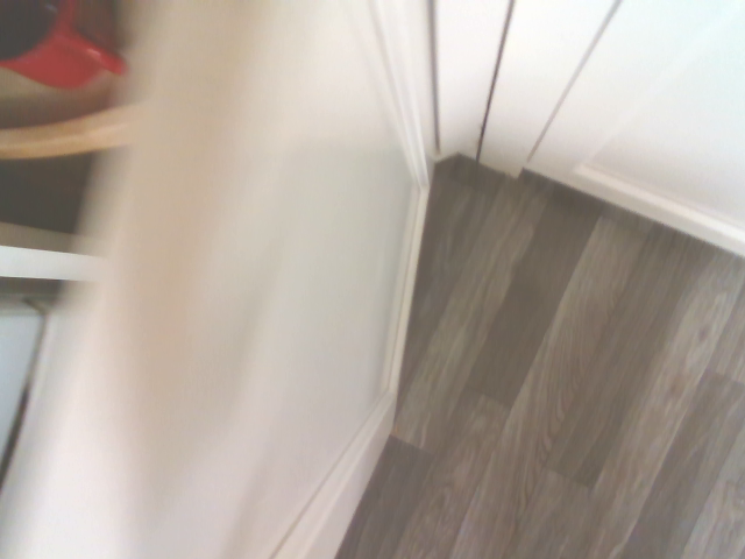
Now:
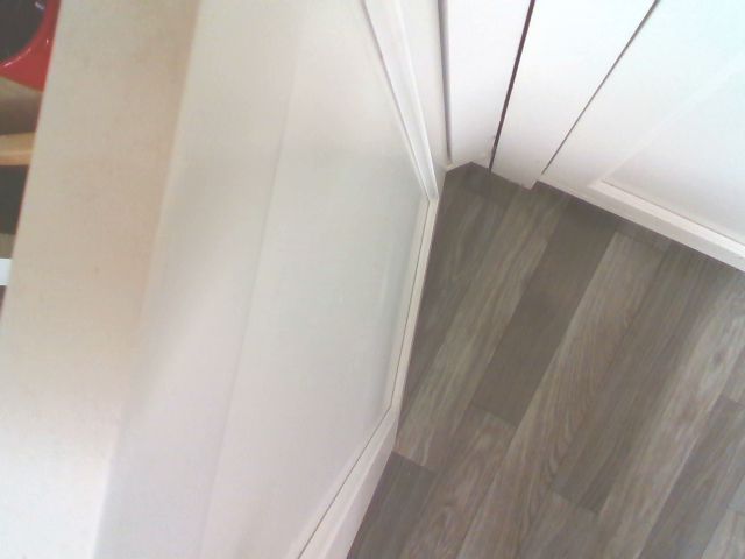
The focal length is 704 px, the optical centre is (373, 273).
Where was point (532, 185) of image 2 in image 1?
[518, 174]
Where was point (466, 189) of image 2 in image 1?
[454, 180]
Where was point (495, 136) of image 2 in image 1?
[481, 126]
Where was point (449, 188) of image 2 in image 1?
[439, 179]
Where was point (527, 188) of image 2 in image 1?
[514, 176]
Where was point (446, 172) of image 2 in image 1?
[435, 164]
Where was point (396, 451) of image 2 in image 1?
[394, 435]
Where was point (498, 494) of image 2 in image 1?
[495, 473]
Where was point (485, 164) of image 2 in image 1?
[473, 155]
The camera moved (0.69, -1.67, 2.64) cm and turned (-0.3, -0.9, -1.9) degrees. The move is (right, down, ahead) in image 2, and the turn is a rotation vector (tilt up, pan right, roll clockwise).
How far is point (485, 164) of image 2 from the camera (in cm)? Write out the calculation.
Same point in image 1: (473, 155)
Lens distortion: small
Without the rotation = (473, 155) rotated by (0.3, 0.9, 1.9) degrees = (488, 154)
Parallax in y = 154 - 164 = -10 px
Pixels from centre = 154 - 273 = -119 px
Depth = (focal length × move down - pixels from centre × move ahead) / parallax = (704 × (-1.67) - (-119) × 2.64) / (-10) = (-1175.68 - (-314.16)) / (-10) = -861.52 / (-10) = 86.2 cm
